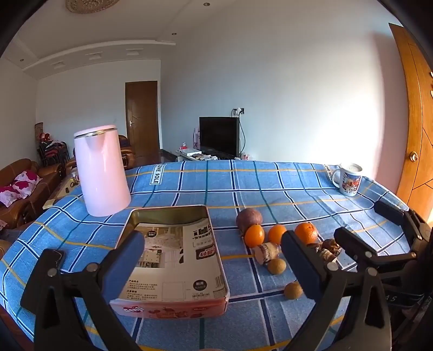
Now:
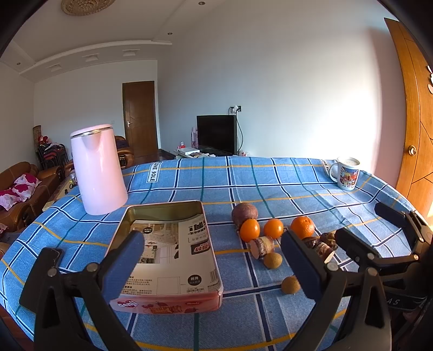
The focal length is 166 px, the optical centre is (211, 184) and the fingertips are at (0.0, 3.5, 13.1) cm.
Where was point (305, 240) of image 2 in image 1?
[309, 247]
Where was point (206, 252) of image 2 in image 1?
[211, 258]
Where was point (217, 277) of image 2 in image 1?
[223, 283]
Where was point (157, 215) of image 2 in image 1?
[161, 218]
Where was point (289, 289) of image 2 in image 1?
[292, 294]
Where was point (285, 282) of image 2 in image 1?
[288, 288]
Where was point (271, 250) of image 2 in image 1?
[276, 256]
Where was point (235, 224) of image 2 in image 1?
[239, 229]
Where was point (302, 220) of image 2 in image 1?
[306, 227]
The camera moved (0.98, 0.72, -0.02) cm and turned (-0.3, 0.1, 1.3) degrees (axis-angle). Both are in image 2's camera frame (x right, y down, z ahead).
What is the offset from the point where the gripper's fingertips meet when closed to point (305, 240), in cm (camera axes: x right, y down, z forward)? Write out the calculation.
Match in image 1: (309, 247)
Lens distortion: too large to triangulate
Depth by eye ≈ 22.3 cm
Right of the camera ≈ 15.0 cm
Down from the camera ≈ 9.0 cm
Offset = (right, down, depth) - fingertips = (15.0, 9.0, 22.3) - (0.0, 3.5, 13.1) = (15.0, 5.5, 9.2) cm
Between the fingers? no
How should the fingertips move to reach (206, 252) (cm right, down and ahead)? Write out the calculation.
Match in image 1: (211, 258)
Lens distortion: small
With the camera's turn undone = (211, 258) rotated by (0.3, -0.1, -1.3) degrees = (212, 257)
Disparity in x = 212 - 206 = 6 px, too small to triangulate
Depth by eye ≈ 24.3 cm
Right of the camera ≈ -0.8 cm
Down from the camera ≈ 10.6 cm
Offset = (right, down, depth) - fingertips = (-0.8, 10.6, 24.3) - (0.0, 3.5, 13.1) = (-0.8, 7.1, 11.2) cm
Between the fingers? no
